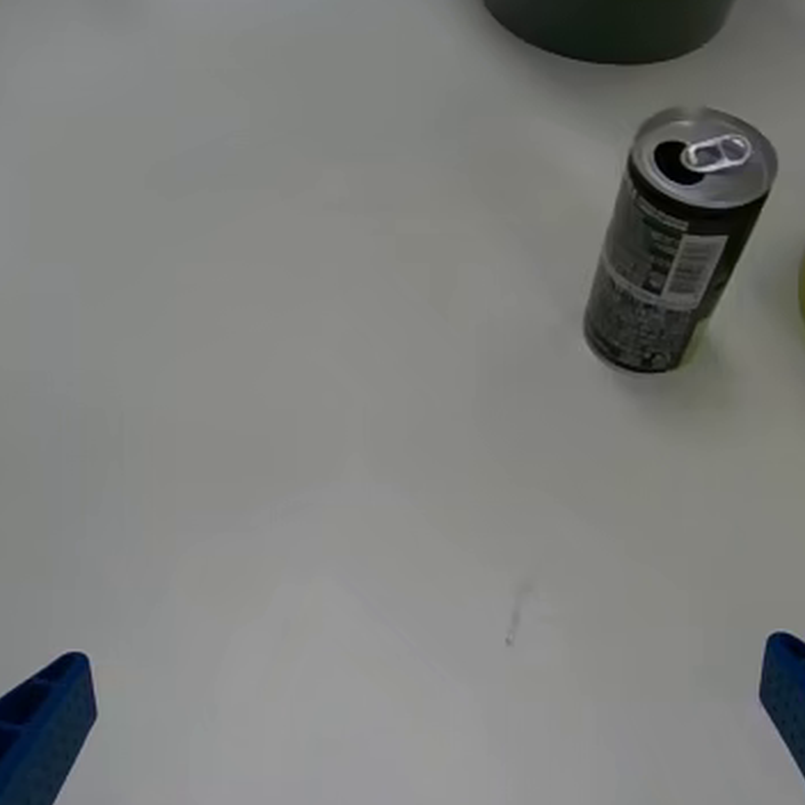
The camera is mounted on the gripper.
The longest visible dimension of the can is 108 mm.
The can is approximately 48 mm in width.
